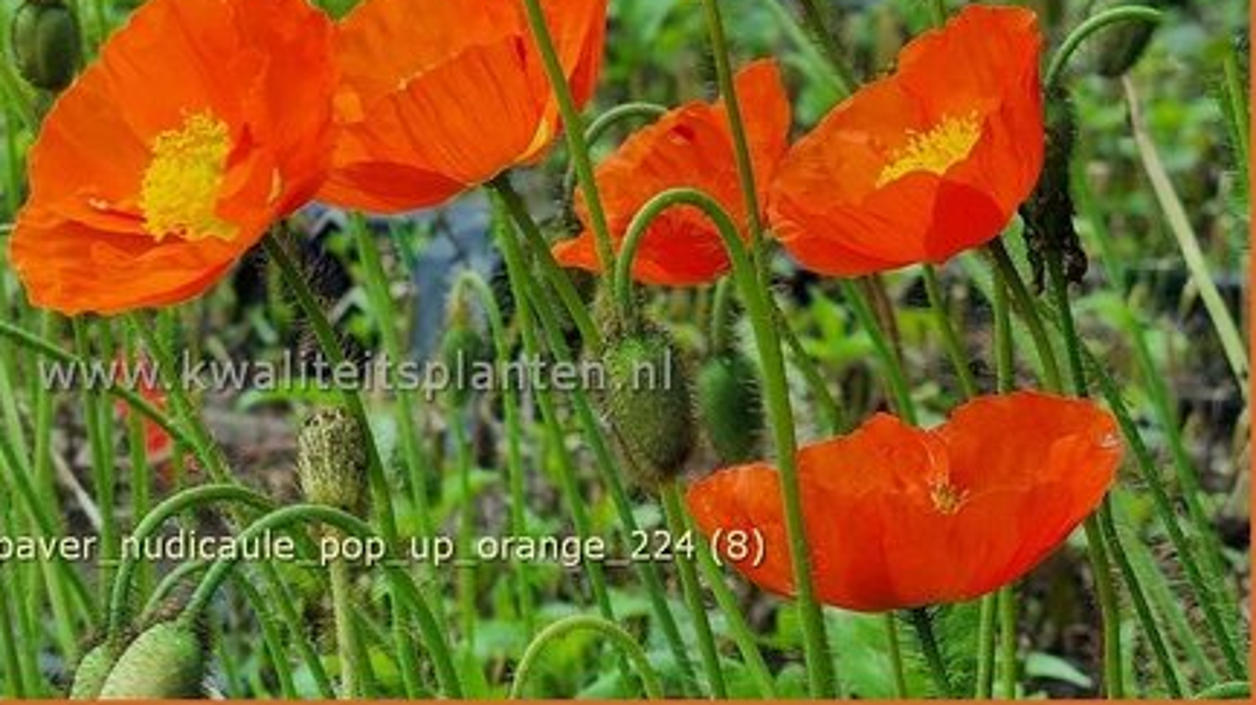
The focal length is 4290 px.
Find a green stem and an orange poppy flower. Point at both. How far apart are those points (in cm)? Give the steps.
Green stem: pixel (746, 271), depth ≈ 61.0 cm
Orange poppy flower: pixel (920, 503), depth ≈ 63.4 cm
Offset across the image ≈ 4.5 cm
Depth offset = 63.4 − 61.0 = 2.4 cm
Straight-line distance = √(offset across the image² + depth offset²) = √(4.5² + 2.4²) = 5.1 cm
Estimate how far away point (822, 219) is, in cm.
64.3
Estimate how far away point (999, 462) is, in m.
0.649
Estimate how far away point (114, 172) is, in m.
0.658
